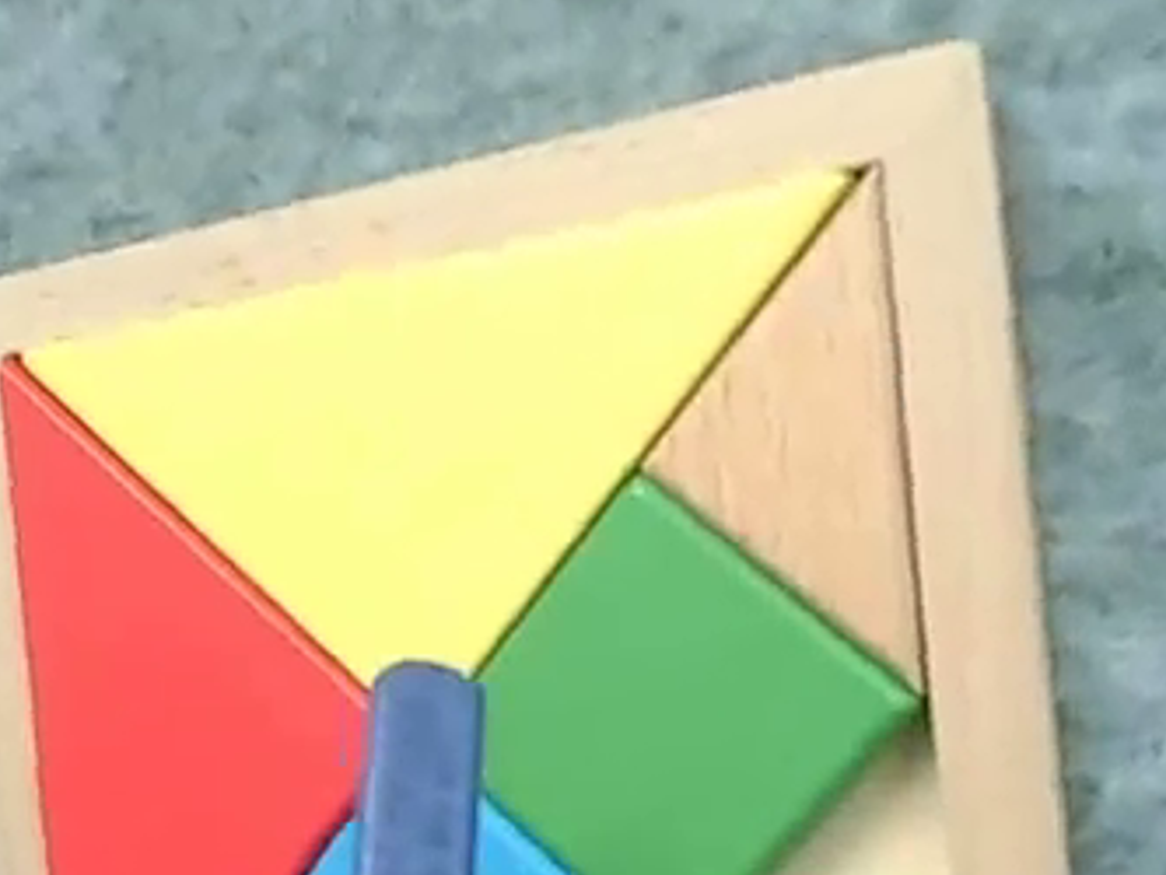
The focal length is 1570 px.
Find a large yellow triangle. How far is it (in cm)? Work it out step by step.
Position in the image: (393, 442)
Edges: (434, 260), (513, 619)
Apparent size = sqrt((513 - 434)**2 + (619 - 260)**2) = 368 px
Physical size ~ 3.8 cm
Distance from the camera = focal length * physical size / apparent size = 1570 * 3.8 / 368 = 16.2 cm
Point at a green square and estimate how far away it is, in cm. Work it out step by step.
Position in the image: (681, 715)
Edges: (537, 598), (799, 835)
Apparent size = sqrt((799 - 537)**2 + (835 - 598)**2) = 353 px
Physical size ~ 3.4 cm
Distance from the camera = focal length * physical size / apparent size = 1570 * 3.4 / 353 = 15.1 cm
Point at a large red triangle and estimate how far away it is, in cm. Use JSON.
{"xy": [197, 733], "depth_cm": 17.4}
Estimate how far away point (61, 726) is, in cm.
18.2
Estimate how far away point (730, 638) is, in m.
0.149
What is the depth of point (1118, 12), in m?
0.143
